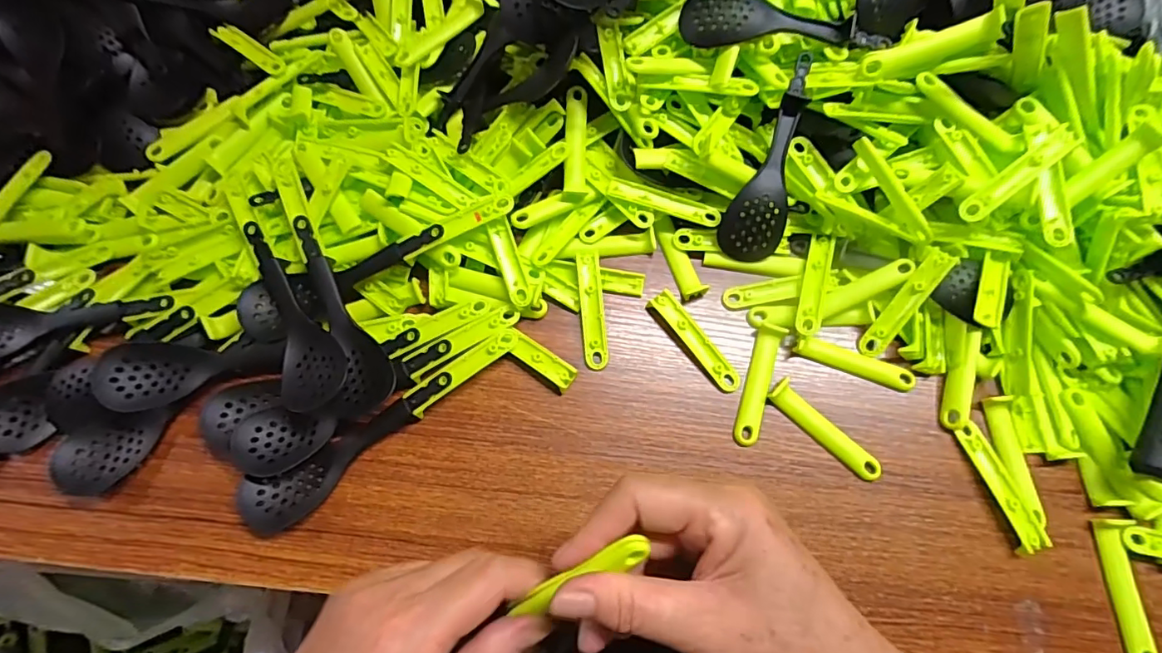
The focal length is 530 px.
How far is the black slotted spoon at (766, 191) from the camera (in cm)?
33.1
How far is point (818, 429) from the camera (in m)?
0.312
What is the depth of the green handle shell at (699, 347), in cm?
33.2
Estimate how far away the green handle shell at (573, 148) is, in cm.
35.4
